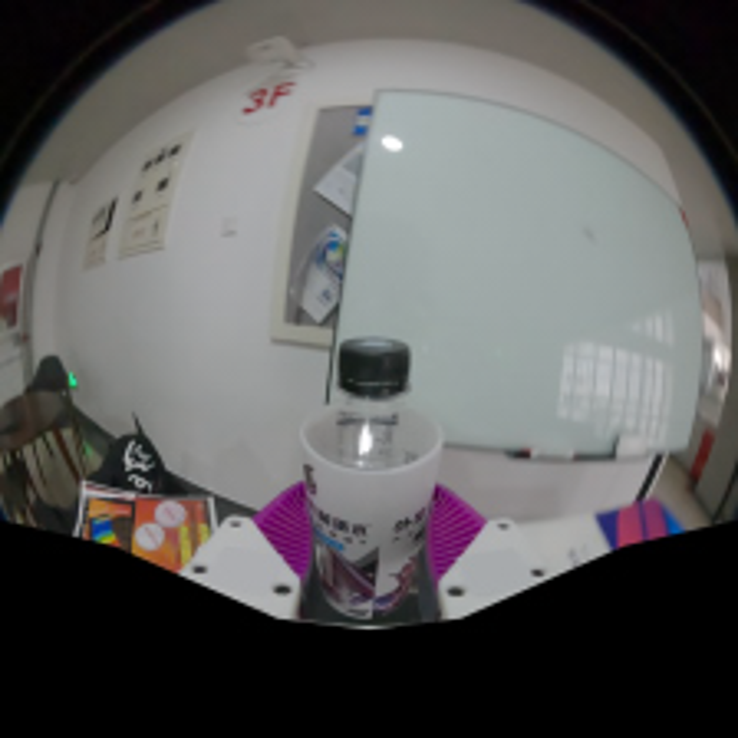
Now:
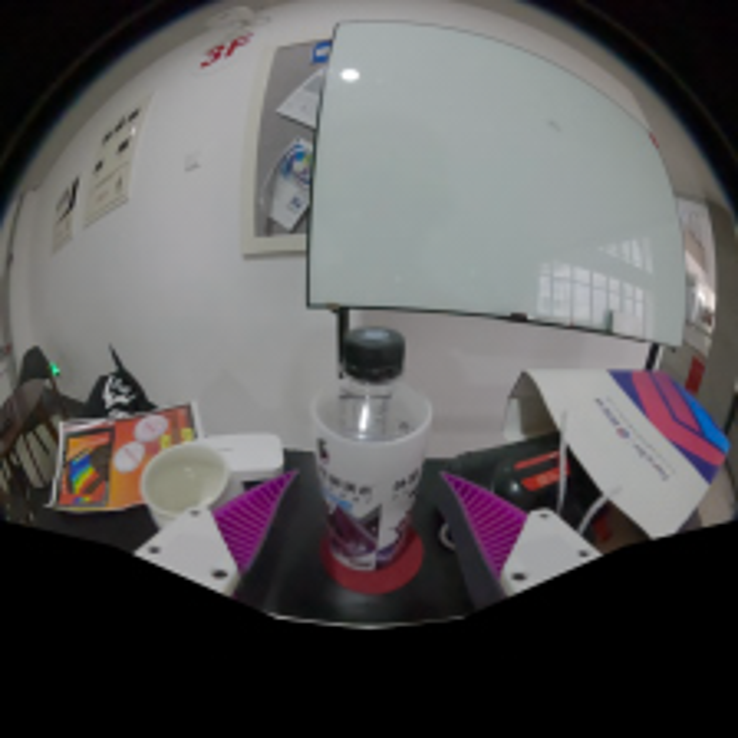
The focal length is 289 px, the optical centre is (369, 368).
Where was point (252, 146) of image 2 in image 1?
[288, 225]
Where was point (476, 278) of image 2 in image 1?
[488, 414]
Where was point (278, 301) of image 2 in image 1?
[300, 389]
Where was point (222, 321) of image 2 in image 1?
[243, 396]
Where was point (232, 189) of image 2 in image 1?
[266, 268]
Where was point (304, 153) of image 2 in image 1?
[339, 242]
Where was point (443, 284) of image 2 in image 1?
[455, 419]
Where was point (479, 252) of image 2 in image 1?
[494, 388]
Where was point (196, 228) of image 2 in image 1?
[227, 300]
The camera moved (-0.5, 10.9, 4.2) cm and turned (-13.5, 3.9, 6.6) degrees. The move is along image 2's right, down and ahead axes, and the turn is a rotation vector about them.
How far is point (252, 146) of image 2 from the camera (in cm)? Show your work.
Same point in image 1: (288, 225)
Lens distortion: too large to triangulate
Estimated depth ≈ 72.6 cm
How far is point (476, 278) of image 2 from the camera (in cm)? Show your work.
Same point in image 1: (488, 414)
Lens distortion: too large to triangulate
Estimated depth ≈ 50.5 cm
